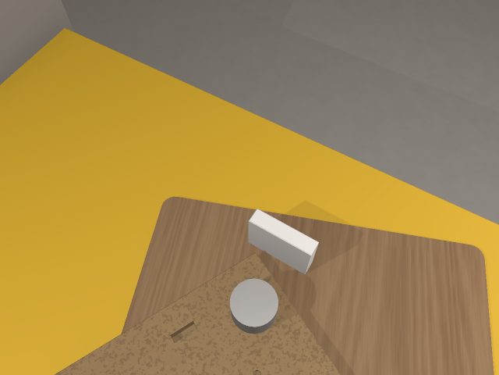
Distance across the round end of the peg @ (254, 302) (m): 0.043
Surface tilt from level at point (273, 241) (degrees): 90
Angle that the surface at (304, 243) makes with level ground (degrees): 0
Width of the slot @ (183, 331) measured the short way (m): 0.008
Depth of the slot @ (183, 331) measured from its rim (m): 0.010
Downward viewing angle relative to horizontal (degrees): 60
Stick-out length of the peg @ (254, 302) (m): 0.027
